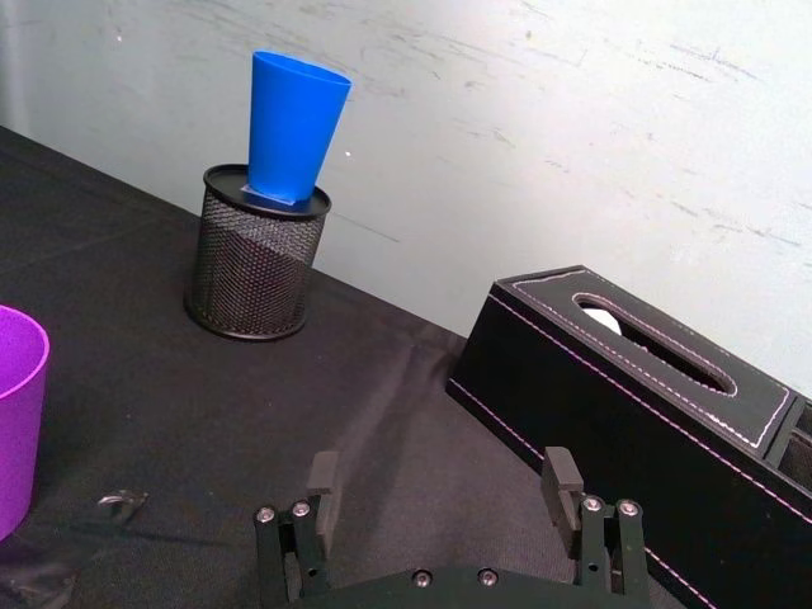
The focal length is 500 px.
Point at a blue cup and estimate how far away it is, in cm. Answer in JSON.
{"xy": [297, 95], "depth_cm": 29.4}
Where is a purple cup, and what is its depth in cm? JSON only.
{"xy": [23, 339], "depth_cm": 18.7}
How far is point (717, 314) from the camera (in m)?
0.601
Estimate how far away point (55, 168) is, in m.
0.478
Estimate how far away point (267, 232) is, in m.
0.309
